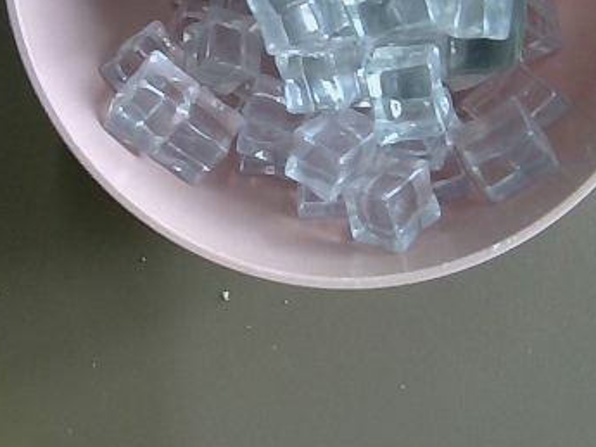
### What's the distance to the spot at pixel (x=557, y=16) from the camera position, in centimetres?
Roughly 28.6 cm.

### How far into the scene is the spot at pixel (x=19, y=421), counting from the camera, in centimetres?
Roughly 34.6 cm.

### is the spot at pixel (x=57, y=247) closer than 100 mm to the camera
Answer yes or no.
No.

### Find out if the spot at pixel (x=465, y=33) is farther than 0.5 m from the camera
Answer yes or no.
No.

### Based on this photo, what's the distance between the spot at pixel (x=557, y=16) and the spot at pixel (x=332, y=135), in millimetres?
Roughly 98 mm.

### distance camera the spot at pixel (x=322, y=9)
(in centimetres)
Roughly 23.6 cm.

